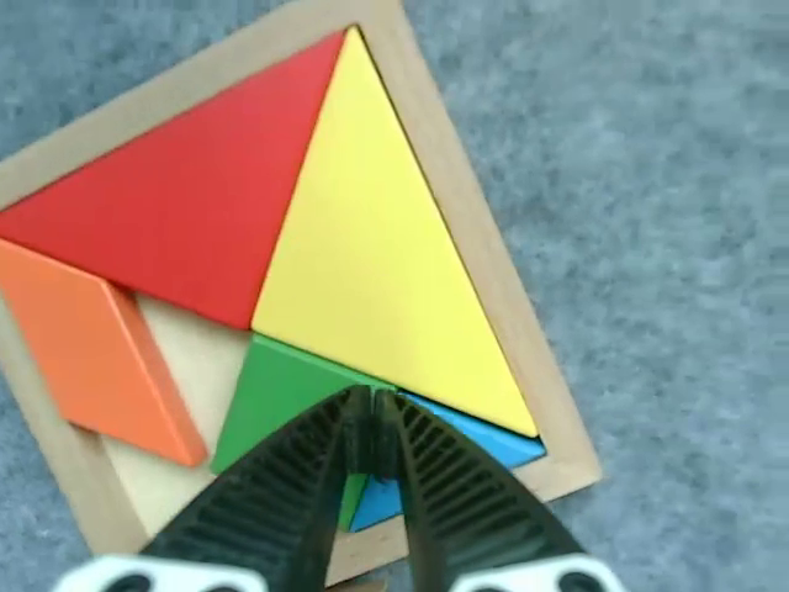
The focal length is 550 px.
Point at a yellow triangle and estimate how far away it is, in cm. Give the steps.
Position in the image: (376, 273)
Edge pixels: (251, 319), (447, 231)
Apparent size = √((447 − 251)² + (319 − 231)²) = 215 px
Physical size ≈ 4.8 cm
Depth = focal length × physical size ÷ apparent size = 550 × 4.8 ÷ 215 = 12.3 cm
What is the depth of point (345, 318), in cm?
12.4
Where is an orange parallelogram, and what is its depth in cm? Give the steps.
Position in the image: (100, 358)
Edge pixels: (45, 379), (148, 327)
Apparent size = √((148 − 45)² + (379 − 327)²) = 115 px
Physical size ≈ 2.7 cm
Depth = focal length × physical size ÷ apparent size = 550 × 2.7 ÷ 115 = 12.9 cm
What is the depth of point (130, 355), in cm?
13.0
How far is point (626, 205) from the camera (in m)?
0.124
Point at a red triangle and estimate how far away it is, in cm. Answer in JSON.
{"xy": [186, 204], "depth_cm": 12.5}
